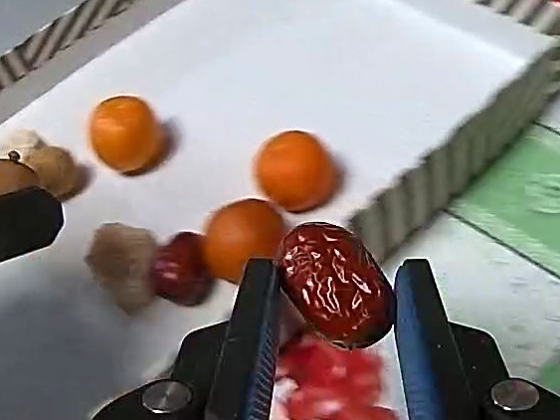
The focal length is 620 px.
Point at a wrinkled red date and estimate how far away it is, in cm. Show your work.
Location: (333, 299)
Edges: (298, 312), (373, 257)
Size in the image = √((373 − 298)² + (312 − 257)²) = 93 px
Actual size ≈ 1.8 cm
Depth = focal length × actual size / size in the image = 620 × 1.8 / 93 = 12.0 cm
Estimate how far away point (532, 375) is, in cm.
17.5
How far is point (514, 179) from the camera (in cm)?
23.6
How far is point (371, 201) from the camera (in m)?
0.191
